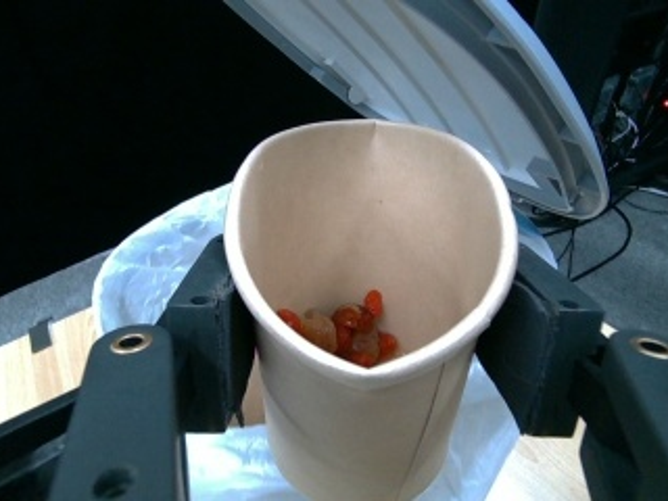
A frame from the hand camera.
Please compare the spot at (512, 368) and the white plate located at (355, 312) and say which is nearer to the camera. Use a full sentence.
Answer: I don't see any white plate in this image.
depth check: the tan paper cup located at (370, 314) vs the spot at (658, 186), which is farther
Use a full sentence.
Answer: Between the tan paper cup located at (370, 314) and the spot at (658, 186), the object deeper in the scene is the spot at (658, 186).
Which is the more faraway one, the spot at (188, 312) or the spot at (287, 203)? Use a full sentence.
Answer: From the camera's viewpoint, the farther of the spot at (188, 312) and the spot at (287, 203) is the spot at (287, 203).
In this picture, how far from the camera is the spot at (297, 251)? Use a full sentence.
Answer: Seen from the camera, the spot at (297, 251) lies at a depth of 12.6 cm.
